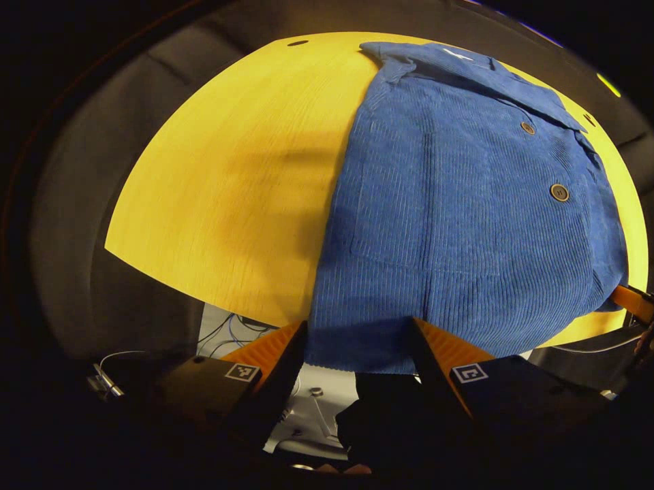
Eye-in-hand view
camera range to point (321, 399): 80.9 centimeters.
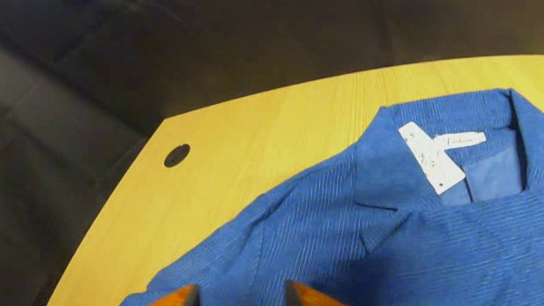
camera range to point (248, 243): 26.0 centimeters.
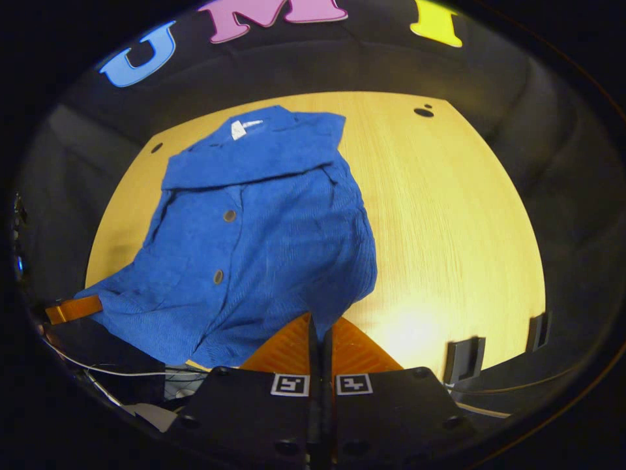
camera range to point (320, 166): 31.9 centimeters.
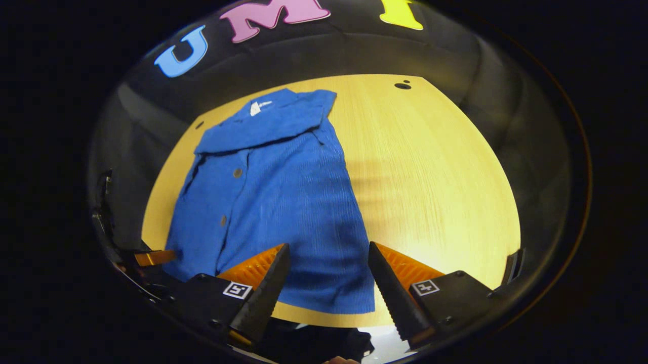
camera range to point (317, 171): 23.9 centimeters.
